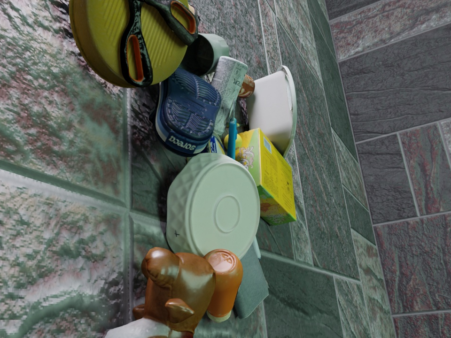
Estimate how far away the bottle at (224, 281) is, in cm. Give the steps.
Edge pixels: (220, 248), (223, 321)
Actual size ≈ 11.4 cm
Apparent size = sqrt((223 - 220)^2 + (321 - 248)^2) = 73 px
Focal length ≈ 430 px
Depth = focal length * actual size / apparent size = 430 * 11.4 / 73 = 67.2 cm
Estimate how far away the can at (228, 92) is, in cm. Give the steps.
Edge pixels: (239, 60), (213, 134)
Actual size ≈ 15.2 cm
Apparent size = sqrt((239 - 213)^2 + (134 - 60)^2) = 78 px
Depth = focal length * actual size / apparent size = 430 * 15.2 / 78 = 83.8 cm
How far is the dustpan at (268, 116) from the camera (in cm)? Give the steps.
Edge pixels: (275, 72), (283, 157)
Actual size ≈ 22.0 cm
Apparent size = sqrt((283 - 275)^2 + (157 - 72)^2) = 85 px
Depth = focal length * actual size / apparent size = 430 * 22.0 / 85 = 111.3 cm
